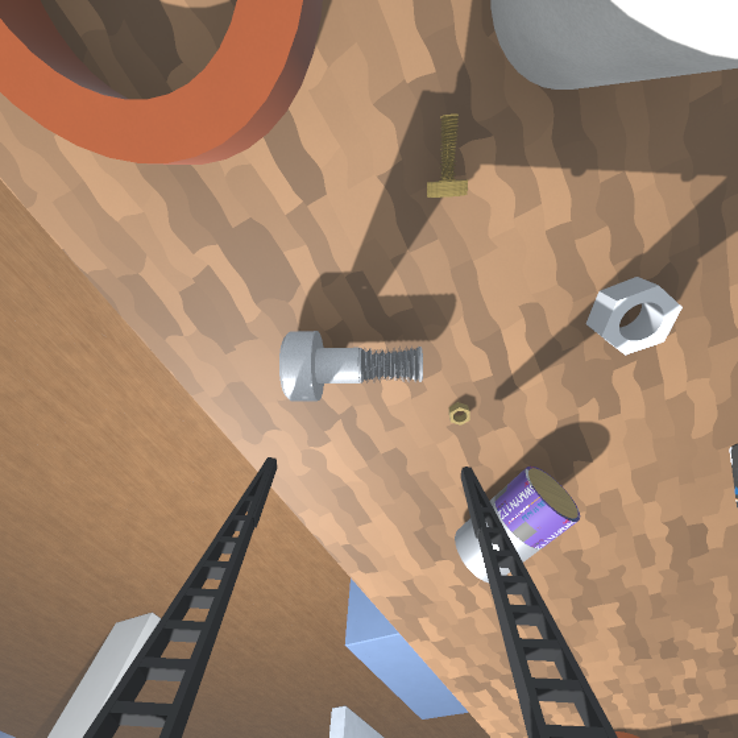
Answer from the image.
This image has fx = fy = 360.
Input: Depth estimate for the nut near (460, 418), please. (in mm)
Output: 182 mm
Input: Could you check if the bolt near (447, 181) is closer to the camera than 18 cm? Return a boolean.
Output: true
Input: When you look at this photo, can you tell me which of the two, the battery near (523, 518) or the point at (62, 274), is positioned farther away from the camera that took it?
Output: the point at (62, 274)
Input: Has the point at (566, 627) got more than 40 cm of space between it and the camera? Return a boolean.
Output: false
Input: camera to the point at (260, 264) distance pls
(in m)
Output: 0.151 m
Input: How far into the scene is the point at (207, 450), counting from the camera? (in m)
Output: 1.347 m
